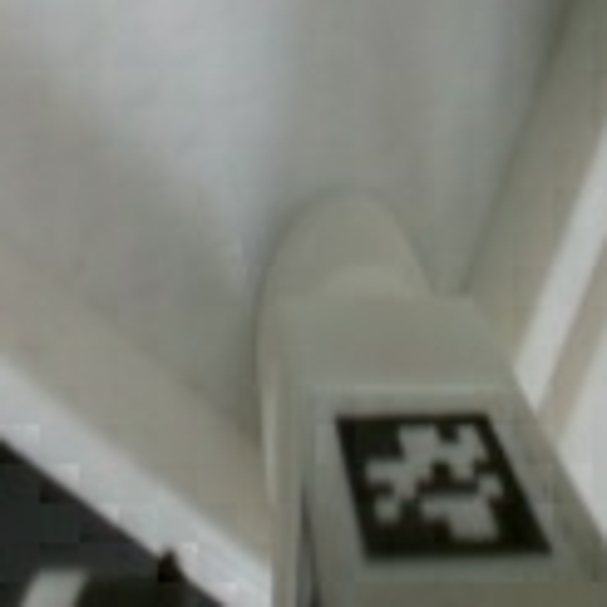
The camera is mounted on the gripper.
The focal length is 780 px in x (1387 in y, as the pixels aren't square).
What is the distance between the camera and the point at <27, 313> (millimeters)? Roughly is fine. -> Around 132 mm.
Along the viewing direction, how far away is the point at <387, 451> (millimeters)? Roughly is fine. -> Around 81 mm.
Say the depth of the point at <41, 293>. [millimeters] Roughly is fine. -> Around 139 mm.
